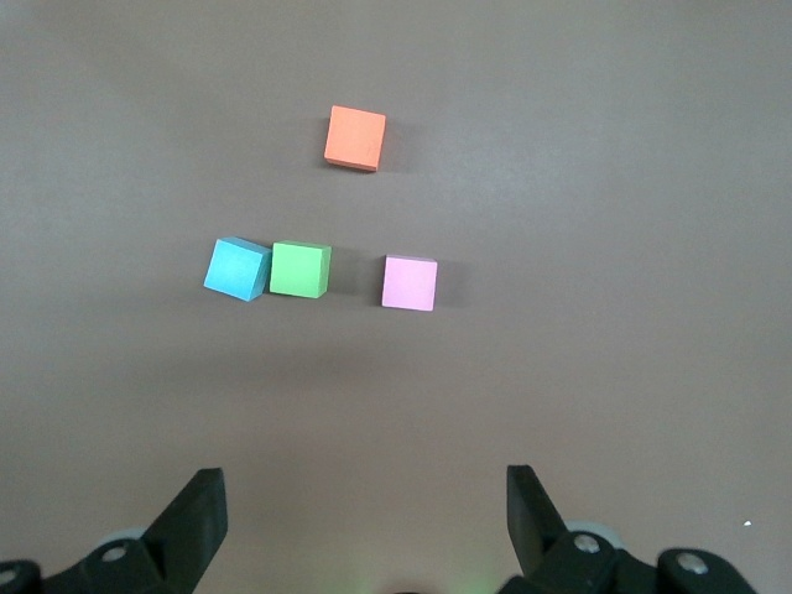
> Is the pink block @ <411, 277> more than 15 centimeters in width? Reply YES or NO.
NO
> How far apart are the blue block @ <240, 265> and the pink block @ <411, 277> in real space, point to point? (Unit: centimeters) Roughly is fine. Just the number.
21
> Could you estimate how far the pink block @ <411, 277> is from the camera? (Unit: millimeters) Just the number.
578
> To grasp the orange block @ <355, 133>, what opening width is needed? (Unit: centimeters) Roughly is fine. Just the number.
6
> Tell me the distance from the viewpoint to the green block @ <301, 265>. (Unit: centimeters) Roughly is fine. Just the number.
57
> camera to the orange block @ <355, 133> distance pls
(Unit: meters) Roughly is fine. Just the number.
0.55
